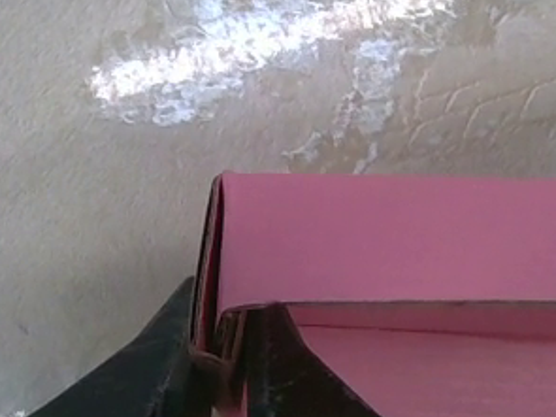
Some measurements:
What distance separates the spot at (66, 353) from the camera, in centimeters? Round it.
17 centimeters
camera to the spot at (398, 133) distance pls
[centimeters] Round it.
18 centimeters
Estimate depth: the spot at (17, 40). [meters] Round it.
0.17 meters
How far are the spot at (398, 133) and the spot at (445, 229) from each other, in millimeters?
90 millimeters
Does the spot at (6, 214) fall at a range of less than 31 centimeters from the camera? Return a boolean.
true
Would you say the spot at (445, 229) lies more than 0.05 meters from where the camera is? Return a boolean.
true
